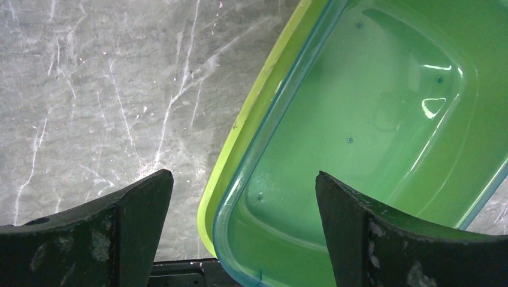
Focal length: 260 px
Prompt: What distance is the lime-yellow outer tub located at [295, 33] from the robot's fingertips in millimeters? Format: JSON
Response: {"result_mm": 136}

Prompt: From the jaws, how far left or right is the large green container located at [387, 116] in millimeters? Format: JSON Count right as positive.
Response: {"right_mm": 175}

Prompt: What's the approach distance from the fingertips to the large green container located at [387, 116] in millimeters? Format: JSON
Response: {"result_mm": 156}

